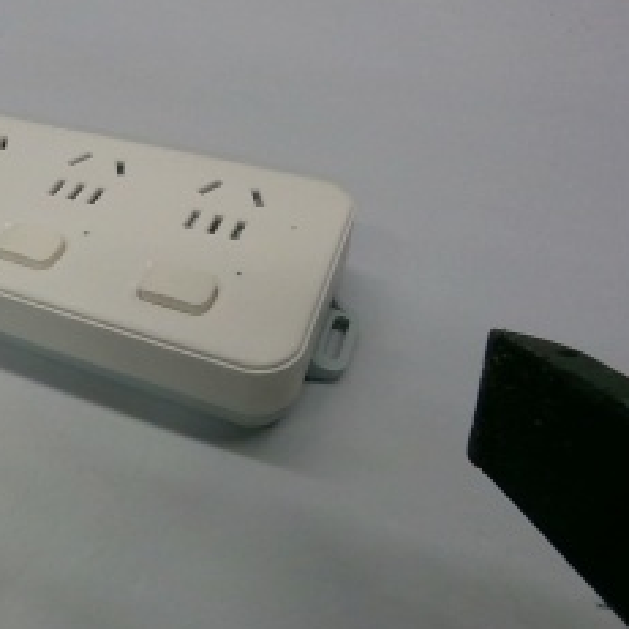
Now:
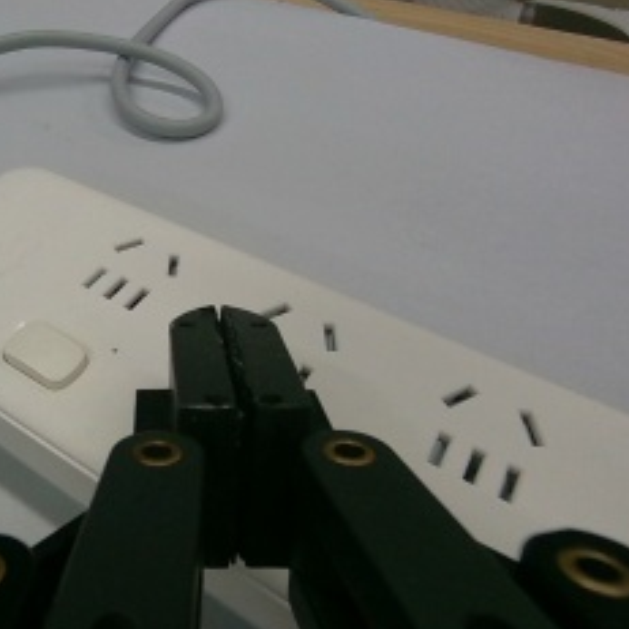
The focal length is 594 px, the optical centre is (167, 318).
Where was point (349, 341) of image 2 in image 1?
[15, 143]
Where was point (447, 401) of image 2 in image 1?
[70, 163]
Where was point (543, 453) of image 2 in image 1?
[122, 178]
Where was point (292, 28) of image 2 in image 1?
out of view
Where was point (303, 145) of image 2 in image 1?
[53, 51]
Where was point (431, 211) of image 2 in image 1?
[142, 81]
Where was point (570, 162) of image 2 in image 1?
[256, 35]
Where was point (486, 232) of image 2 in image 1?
[179, 89]
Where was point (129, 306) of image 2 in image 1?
out of view
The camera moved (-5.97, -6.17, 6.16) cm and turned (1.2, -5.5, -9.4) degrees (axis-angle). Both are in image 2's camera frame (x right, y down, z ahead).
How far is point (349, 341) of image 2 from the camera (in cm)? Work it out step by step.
In image 1: (15, 143)
Lens distortion: small
Corrected for the turn = (15, 143) rotated by (-1.2, 5.5, 9.4) degrees = (104, 142)
Parallax in x = 104 - 349 = -245 px
Pixels from centre = 104 - 167 = -63 px
Depth = (focal length × move right - pixels from centre × move ahead) / parallax = (594 × (-5.97) - (-63) × 6.16) / (-245) = (-3546.18 - (-388.08)) / (-245) = -3158.1 / (-245) = 12.9 cm
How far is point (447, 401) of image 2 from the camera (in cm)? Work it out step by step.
In image 1: (70, 163)
Lens distortion: small
Corrected for the turn = (70, 163) rotated by (-1.2, 5.5, 9.4) degrees = (153, 169)
Parallax in x = 153 - 447 = -294 px
Pixels from centre = 153 - 167 = -14 px
Depth = (focal length × move right - pixels from centre × move ahead) / parallax = (594 × (-5.97) - (-14) × 6.16) / (-294) = (-3546.18 - (-86.24)) / (-294) = -3459.94 / (-294) = 11.8 cm
